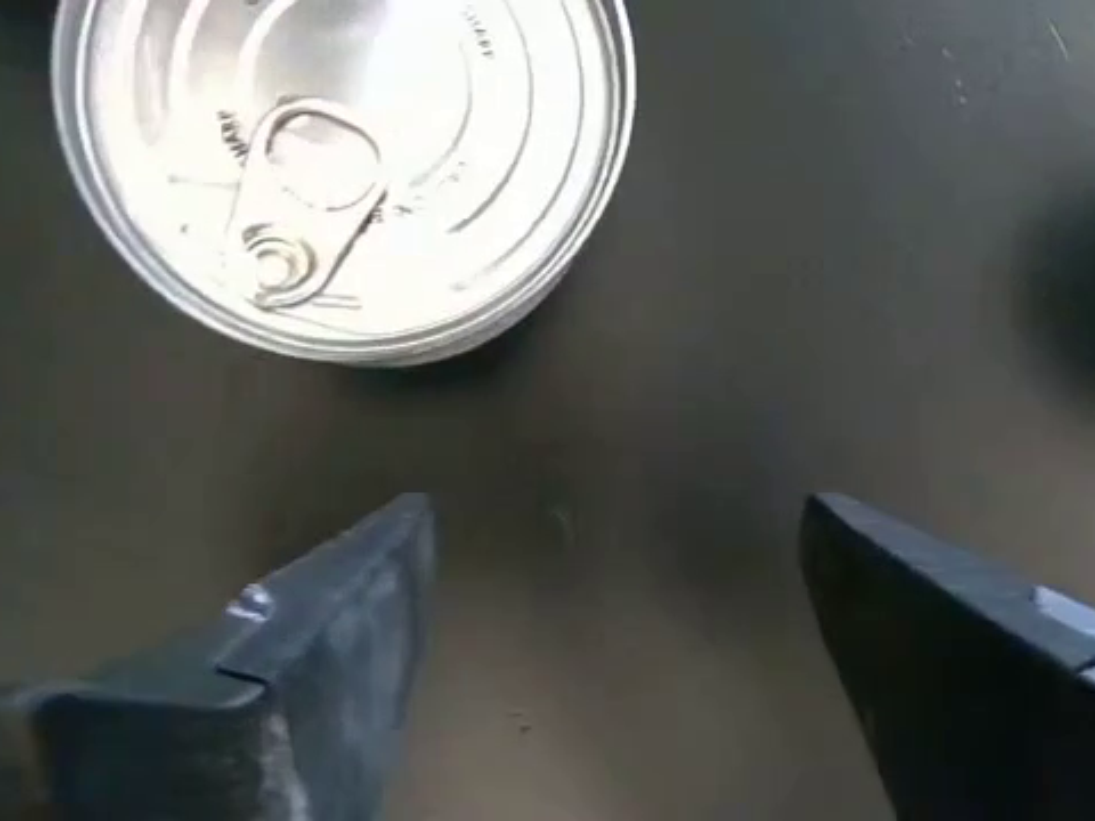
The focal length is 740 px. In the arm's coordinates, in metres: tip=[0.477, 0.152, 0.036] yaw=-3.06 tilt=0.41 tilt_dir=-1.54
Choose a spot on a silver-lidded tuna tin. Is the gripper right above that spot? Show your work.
Silver-lidded tuna tin: pixel (347, 156)
Where the gripper would land: (616, 517)
Offset right in the image ≈ -0.044 m
Offset up in the image ≈ 0.057 m
Image right, in the arm's axes = (cos(yaw), sin(yaw)) = (cos(-3.06), sin(-3.06)) = (-0.997, -0.082)
Image up, in the arm's axes = (-sin(yaw), cos(yaw)) = (0.082, -0.997)
Move = offset right * image right + offset up * image up = -0.044 * (-0.997, -0.082) + 0.057 * (0.082, -0.997) = (0.049, -0.053) m
New position = tip + move = (0.477, 0.152) + (0.049, -0.053) = (0.526, 0.099) m
Length of the move = sqrt(0.049^2 + (-0.053)^2) = 0.072 m
Lined up (within 0.02 m)? 0.072 >= 0.02, so no
